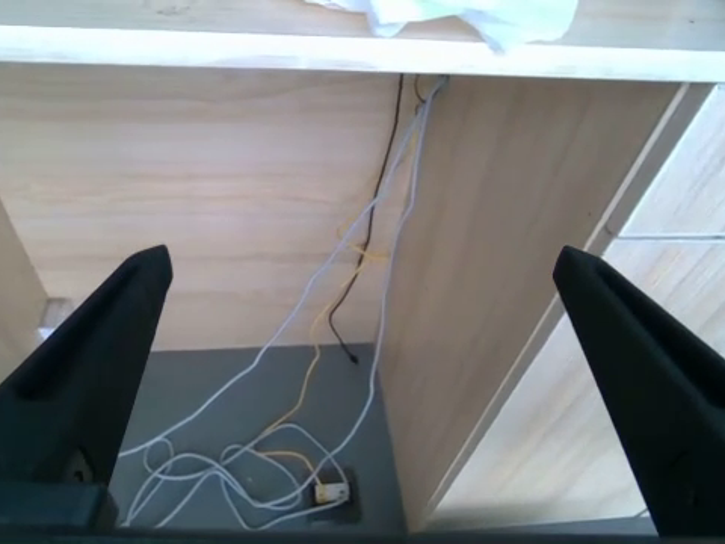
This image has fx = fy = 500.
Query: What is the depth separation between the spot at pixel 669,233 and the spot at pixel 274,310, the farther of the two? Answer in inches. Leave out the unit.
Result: 26.1
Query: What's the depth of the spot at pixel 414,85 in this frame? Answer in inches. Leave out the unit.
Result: 29.5
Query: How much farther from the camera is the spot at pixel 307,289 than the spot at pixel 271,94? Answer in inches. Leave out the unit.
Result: 12.4
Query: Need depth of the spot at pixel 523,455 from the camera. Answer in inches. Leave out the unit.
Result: 27.8
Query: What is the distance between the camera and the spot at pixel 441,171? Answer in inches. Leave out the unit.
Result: 29.2
